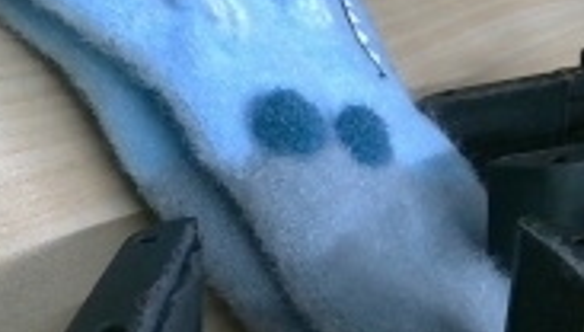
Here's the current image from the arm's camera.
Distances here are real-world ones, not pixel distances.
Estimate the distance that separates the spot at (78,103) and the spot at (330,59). approx. 4.4 centimetres
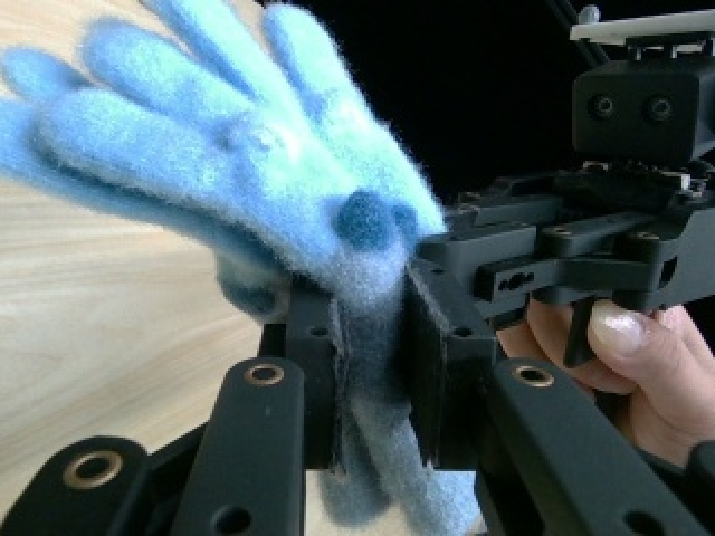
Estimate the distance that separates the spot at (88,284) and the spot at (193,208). approx. 16.8 centimetres
